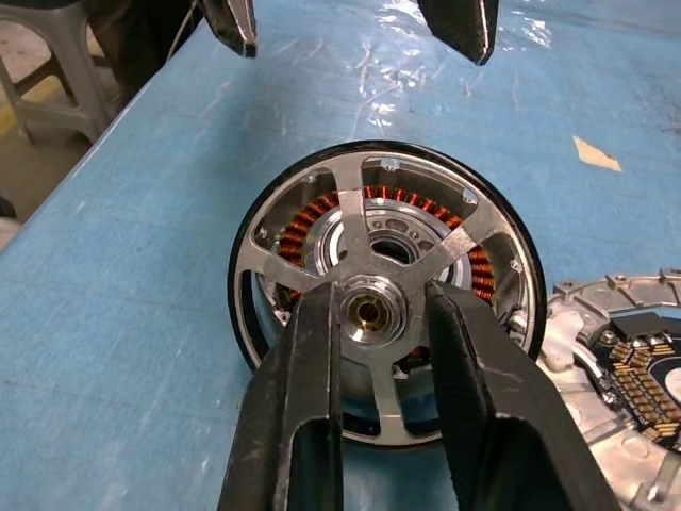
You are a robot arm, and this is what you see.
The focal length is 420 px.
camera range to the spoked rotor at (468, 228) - 10.6 cm.
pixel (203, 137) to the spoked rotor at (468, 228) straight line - 17.0 cm.
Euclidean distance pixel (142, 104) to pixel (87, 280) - 12.6 cm.
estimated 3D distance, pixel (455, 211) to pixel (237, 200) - 11.6 cm.
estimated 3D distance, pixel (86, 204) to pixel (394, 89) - 20.0 cm.
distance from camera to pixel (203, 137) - 22.8 cm.
